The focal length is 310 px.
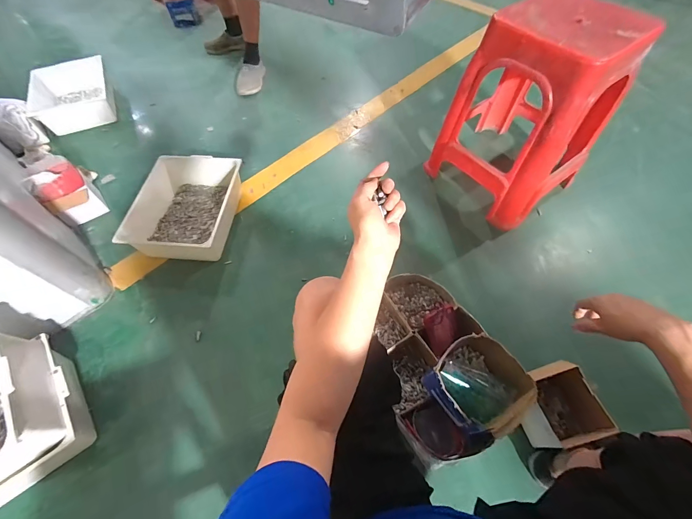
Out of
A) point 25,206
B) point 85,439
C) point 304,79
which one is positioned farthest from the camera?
point 304,79

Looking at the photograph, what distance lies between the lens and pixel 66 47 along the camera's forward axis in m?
1.544

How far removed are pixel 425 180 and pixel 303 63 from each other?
90.1cm

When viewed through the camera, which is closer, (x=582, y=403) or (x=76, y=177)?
(x=582, y=403)

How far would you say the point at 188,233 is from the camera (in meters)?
1.011

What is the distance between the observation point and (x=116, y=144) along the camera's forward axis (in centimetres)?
123.8

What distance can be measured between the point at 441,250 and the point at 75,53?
197.1 centimetres

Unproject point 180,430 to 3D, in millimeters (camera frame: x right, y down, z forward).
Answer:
(-384, 397, 725)

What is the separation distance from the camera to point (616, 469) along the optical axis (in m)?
0.399

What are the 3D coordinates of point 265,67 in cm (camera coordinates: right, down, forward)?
(-37.7, -89.6, 145.8)

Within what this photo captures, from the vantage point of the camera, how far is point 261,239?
101.8 centimetres

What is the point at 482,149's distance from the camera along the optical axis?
123.8cm

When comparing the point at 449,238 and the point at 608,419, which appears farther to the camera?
the point at 449,238

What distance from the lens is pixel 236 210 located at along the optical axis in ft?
3.469

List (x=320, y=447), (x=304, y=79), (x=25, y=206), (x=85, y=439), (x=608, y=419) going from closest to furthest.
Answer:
1. (x=320, y=447)
2. (x=608, y=419)
3. (x=85, y=439)
4. (x=25, y=206)
5. (x=304, y=79)

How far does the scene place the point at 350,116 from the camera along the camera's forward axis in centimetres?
131.4

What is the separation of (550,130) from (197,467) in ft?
3.700

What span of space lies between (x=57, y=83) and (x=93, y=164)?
0.498 m

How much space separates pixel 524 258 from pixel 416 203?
0.380 meters

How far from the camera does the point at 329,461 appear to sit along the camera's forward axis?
31.4 cm

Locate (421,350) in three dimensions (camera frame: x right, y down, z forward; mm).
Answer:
(181, 219, 753)

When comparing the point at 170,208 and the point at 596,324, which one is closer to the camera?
the point at 596,324

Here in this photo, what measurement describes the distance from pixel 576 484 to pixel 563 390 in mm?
374
